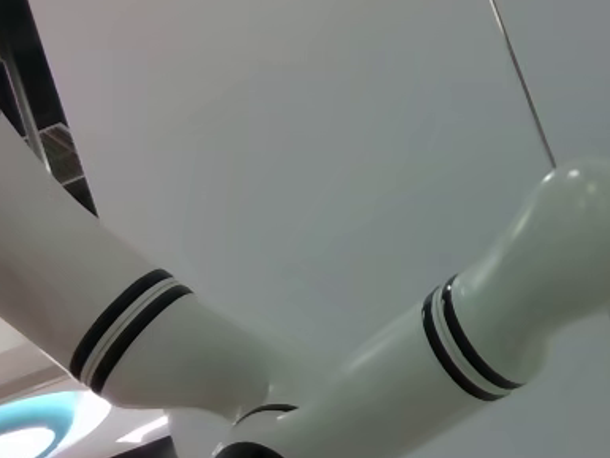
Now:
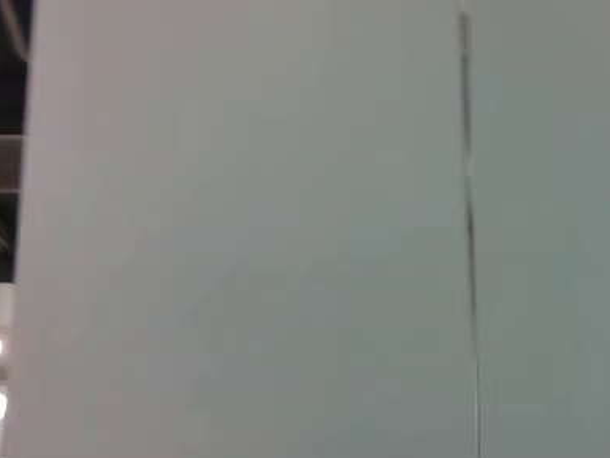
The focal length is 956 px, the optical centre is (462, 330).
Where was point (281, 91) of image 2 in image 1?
out of view
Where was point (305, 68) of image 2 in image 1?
out of view
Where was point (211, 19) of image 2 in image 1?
out of view
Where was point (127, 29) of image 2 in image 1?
out of view
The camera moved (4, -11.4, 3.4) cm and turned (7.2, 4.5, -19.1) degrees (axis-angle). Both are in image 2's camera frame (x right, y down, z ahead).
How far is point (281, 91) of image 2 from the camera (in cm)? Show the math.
In image 1: out of view, so can't triangulate
Estimated depth ≈ 78.6 cm
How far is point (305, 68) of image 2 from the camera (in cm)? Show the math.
In image 1: out of view, so can't triangulate
Estimated depth ≈ 78.7 cm
